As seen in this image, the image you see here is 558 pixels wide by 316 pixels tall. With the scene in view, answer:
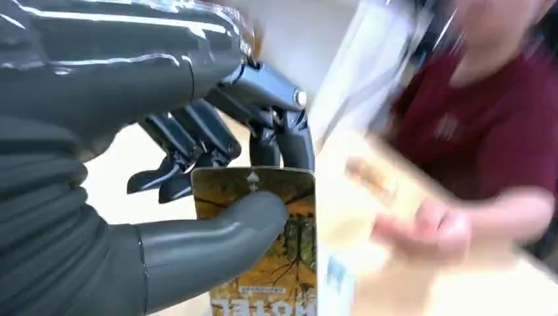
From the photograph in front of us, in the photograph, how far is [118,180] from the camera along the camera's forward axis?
0.27 metres

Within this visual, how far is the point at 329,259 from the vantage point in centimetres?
29.1

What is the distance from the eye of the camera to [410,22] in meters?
0.49

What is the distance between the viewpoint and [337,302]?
0.23 metres

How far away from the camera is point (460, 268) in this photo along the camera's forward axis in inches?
15.27

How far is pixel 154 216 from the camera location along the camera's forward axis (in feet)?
0.84

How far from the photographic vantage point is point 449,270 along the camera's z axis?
36.9 cm

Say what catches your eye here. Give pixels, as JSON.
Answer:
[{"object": "card", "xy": [283, 243]}]

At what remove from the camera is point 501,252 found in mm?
490
